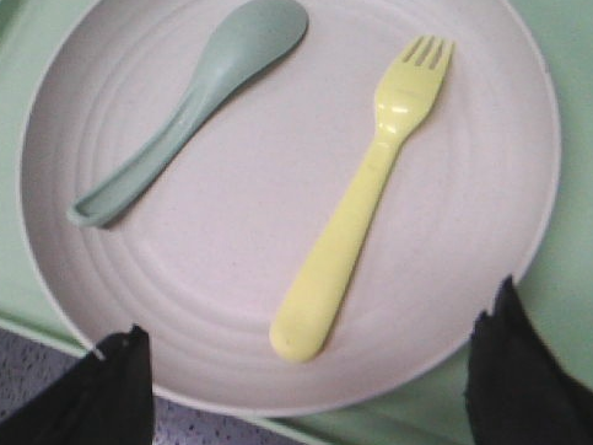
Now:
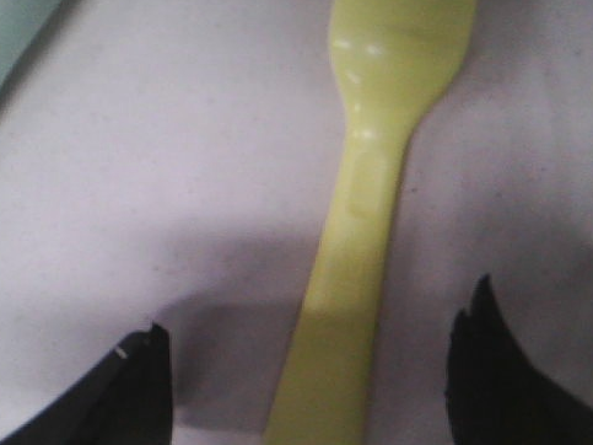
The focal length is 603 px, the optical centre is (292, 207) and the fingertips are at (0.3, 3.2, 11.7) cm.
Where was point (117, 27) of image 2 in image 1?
[286, 82]
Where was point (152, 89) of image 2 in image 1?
[294, 107]
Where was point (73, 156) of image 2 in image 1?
[251, 127]
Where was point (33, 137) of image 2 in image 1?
[237, 117]
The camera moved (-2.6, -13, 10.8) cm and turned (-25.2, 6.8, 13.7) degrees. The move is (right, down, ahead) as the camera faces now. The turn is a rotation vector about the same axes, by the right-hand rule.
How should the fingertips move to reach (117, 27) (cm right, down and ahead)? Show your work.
Match in image 1: (286, 82)
Lens distortion: small
Without the rotation = (286, 82) rotated by (25.2, -6.8, -13.7) degrees = (130, -231)
Parallax in y = -231 - 27 = -258 px
Pixels from centre = -231 - 207 = -438 px
Depth = (focal length × move down - pixels from centre × move ahead) / parallax = (603 × (-13) - (-438) × 10.8) / (-258) = (-7839 - (-4730.4)) / (-258) = -3108.6 / (-258) = 12.0 cm
Right of the camera = (x - centre x) × depth / focal length = (117 - 292) × 12.0 / 603 = -3.5 cm
Down from the camera = (y - centre y) × depth / focal length = (27 - 207) × 12.0 / 603 = -3.6 cm
From the fingertips = (right, down, depth) - fingertips = (-3.5, -3.6, 12.0) - (0.3, 3.2, 11.7) = (-3.8, -6.8, 0.3) cm
Between the fingers? no
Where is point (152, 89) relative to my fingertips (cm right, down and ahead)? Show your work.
Match in image 1: (294, 107)
Lens distortion: small
Without the rotation = (294, 107) rotated by (25.2, -6.8, -13.7) degrees = (149, -196)
Parallax in y = -196 - 89 = -285 px
Pixels from centre = -196 - 207 = -403 px
Depth = (focal length × move down - pixels from centre × move ahead) / parallax = (603 × (-13) - (-403) × 10.8) / (-285) = (-7839 - (-4352.4)) / (-285) = -3486.6 / (-285) = 12.2 cm
Right of the camera = (x - centre x) × depth / focal length = (152 - 292) × 12.2 / 603 = -2.8 cm
Down from the camera = (y - centre y) × depth / focal length = (89 - 207) × 12.2 / 603 = -2.4 cm
From the fingertips = (right, down, depth) - fingertips = (-2.8, -2.4, 12.2) - (0.3, 3.2, 11.7) = (-3.1, -5.6, 0.5) cm
Between the fingers? no
